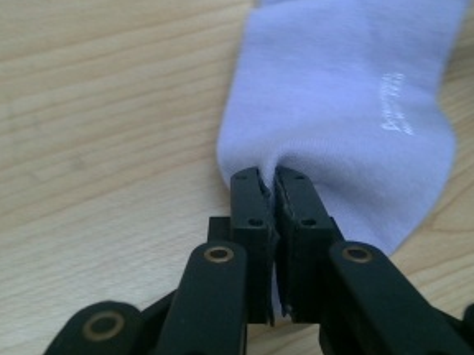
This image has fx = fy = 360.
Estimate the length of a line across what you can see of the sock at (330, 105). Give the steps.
True size: about 9.3 cm
Edges: (231, 94), (446, 118)
Apparent size = sqrt((446 - 231)^2 + (118 - 94)^2) = 216 px
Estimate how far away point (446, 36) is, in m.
0.157
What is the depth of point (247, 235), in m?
0.077
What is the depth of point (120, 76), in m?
0.153
